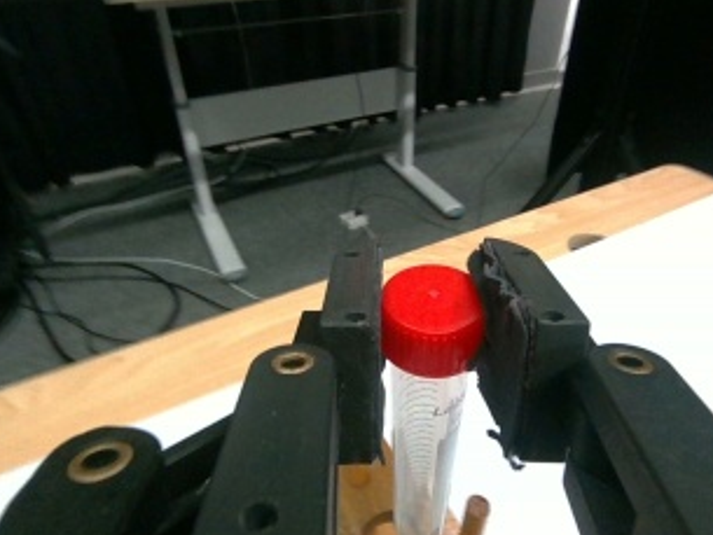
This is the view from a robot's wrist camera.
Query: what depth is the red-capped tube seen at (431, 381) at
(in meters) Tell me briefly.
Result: 0.09 m.
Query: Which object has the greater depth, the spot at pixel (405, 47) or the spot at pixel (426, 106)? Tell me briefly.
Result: The spot at pixel (426, 106), by depth.
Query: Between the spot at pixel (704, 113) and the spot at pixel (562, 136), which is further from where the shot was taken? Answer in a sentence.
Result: I'd go with the spot at pixel (562, 136).
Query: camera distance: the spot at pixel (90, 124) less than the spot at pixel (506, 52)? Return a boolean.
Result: true
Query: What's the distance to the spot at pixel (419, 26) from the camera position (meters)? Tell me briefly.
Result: Approximately 2.08 m.
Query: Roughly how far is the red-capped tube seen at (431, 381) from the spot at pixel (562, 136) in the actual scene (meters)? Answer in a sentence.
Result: That's roughly 1.56 m.
